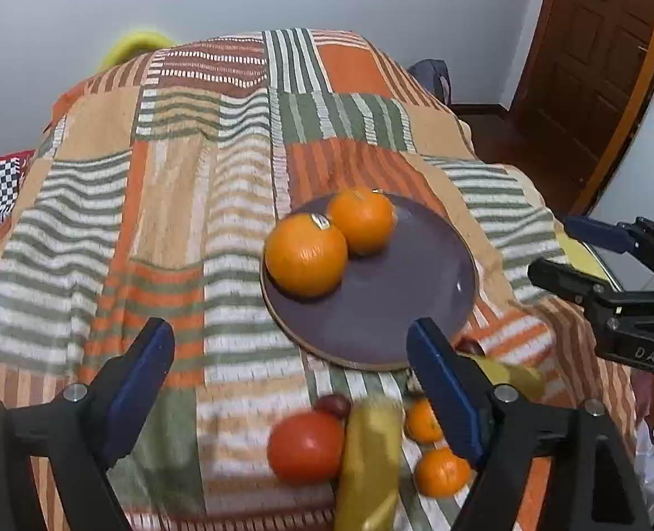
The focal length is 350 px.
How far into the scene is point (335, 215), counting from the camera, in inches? 11.9
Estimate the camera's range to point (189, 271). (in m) 0.292
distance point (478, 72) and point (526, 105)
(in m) 0.408
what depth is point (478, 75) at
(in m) 1.667
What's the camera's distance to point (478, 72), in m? 1.646
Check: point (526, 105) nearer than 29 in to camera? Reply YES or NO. NO
